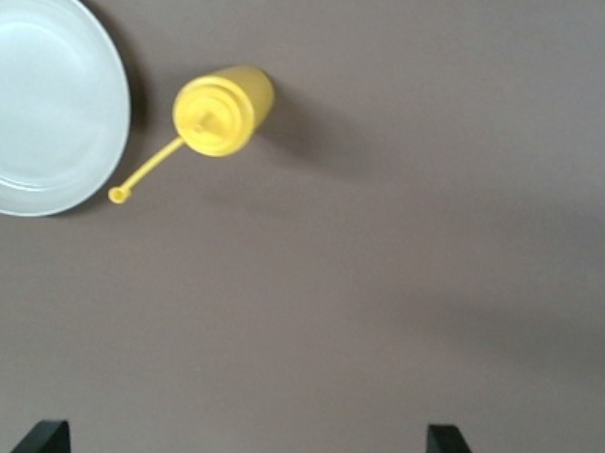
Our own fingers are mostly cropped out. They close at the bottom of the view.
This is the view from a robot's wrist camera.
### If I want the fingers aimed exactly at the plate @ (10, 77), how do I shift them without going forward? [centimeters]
left: 22.2, then up: 13.6

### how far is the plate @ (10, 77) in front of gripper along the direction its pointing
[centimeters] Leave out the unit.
35.9

